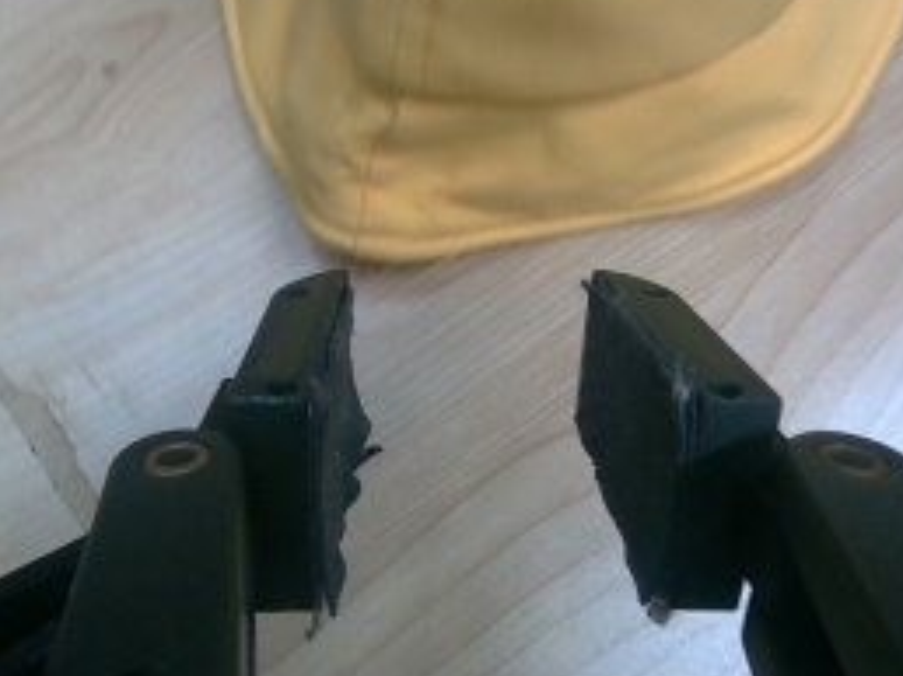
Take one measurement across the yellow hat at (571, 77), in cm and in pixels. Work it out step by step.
Actual size ≈ 15.7 cm
Edge pixels: (239, 77), (876, 77)
Size in pixels = 876 - 239 = 637 px
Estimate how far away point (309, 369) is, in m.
0.081
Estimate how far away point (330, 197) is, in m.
0.164
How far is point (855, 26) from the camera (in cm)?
18.0
